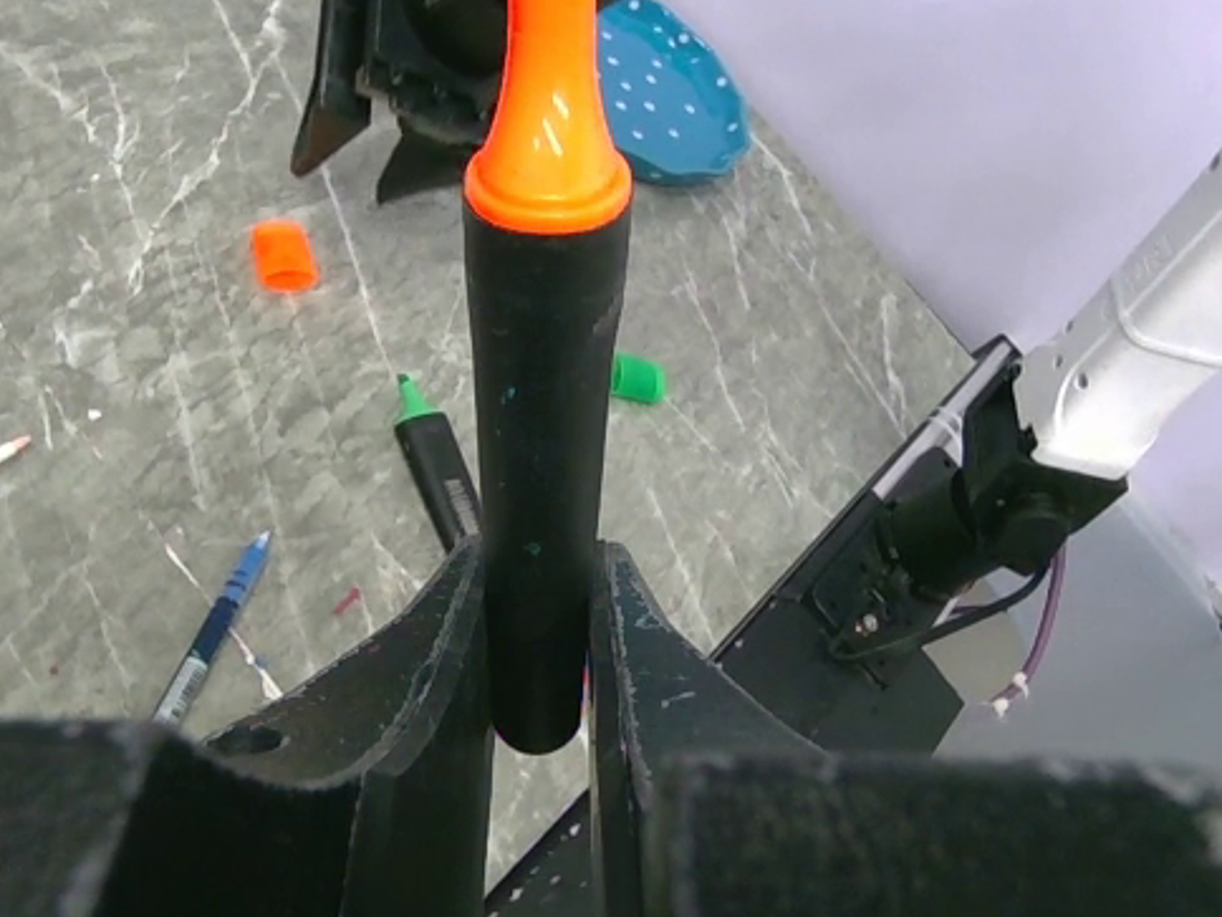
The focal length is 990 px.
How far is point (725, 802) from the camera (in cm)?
3.2
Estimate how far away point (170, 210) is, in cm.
47.7
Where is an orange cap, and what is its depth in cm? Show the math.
Location: (286, 271)
Edges: (272, 221), (294, 291)
Span in pixels = √((294 - 272)² + (291 - 221)²) = 73 px
Actual span ≈ 3.8 cm
Depth = focal length × actual span / span in pixels = 990 × 3.8 / 73 = 51.5 cm
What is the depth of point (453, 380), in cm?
51.3
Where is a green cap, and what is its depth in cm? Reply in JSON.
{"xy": [640, 380], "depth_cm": 56.8}
